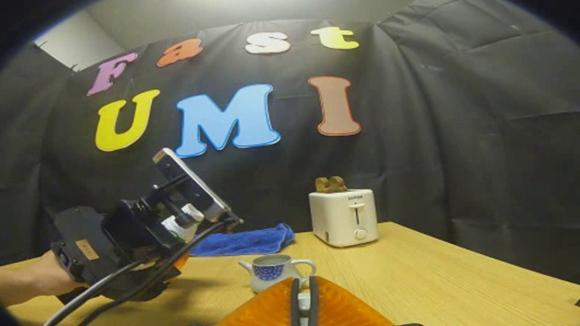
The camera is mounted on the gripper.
| how much farther point [290, 252] is than the teapot lid located at [302, 302] | 43.6 cm. |
| closest between point [398, 234] and point [383, 186] | Point [398, 234]. |
| extra camera distance point [230, 112] compared to point [471, 88] | 27.8 cm. |
| more remote of point [442, 243] and point [456, 63] | Point [456, 63]. |
| point [290, 252] ↔ the teapot lid located at [302, 302] distance | 46.8 cm. |
